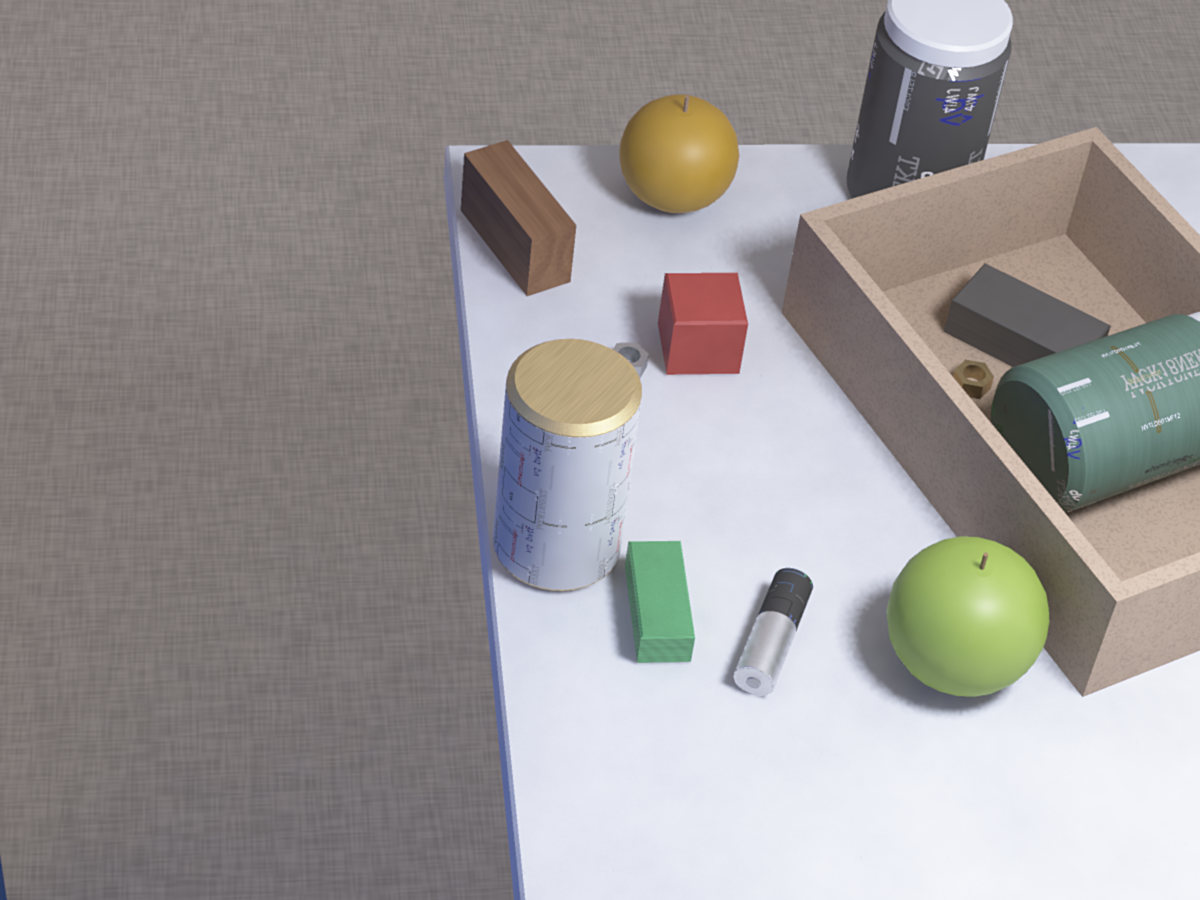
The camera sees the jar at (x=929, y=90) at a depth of 144 centimeters.
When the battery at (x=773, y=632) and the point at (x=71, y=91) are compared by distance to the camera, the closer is the battery at (x=773, y=632).
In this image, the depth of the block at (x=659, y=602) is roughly 128 centimeters.
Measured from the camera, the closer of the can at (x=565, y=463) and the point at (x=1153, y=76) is the can at (x=565, y=463).
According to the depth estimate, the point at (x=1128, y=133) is 291 centimeters from the camera.
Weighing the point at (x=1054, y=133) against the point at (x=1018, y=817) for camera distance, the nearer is the point at (x=1018, y=817).
